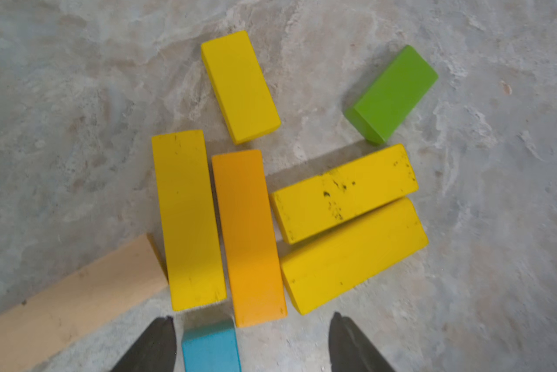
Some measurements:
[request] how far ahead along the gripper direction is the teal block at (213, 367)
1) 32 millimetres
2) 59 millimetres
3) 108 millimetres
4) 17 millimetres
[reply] 1) 32 millimetres
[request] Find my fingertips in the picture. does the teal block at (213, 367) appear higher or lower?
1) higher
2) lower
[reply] 2) lower
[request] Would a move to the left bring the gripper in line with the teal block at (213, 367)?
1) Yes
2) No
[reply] 1) Yes
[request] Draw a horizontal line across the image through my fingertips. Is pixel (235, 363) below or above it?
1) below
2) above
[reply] 1) below
